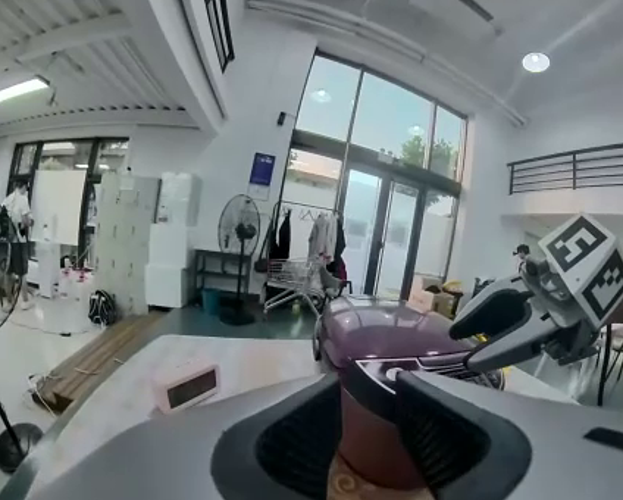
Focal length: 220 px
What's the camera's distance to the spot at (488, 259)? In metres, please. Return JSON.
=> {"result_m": 3.928}
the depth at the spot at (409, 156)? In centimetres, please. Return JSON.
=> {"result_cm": 381.6}
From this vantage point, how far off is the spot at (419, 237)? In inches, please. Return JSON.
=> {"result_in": 154.8}
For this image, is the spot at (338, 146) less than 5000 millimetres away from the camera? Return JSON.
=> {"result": true}
